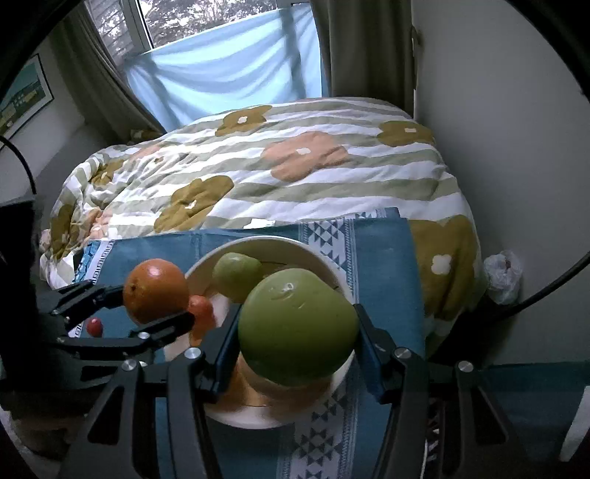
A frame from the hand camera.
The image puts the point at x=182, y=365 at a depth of 6 cm.
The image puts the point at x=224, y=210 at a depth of 60 cm.
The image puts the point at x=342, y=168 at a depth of 64 cm.
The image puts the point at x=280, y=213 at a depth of 59 cm.
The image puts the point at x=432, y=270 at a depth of 41 cm.
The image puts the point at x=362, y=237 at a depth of 27 cm.
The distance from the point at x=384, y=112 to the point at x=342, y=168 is 49 cm.
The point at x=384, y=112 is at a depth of 83 cm.
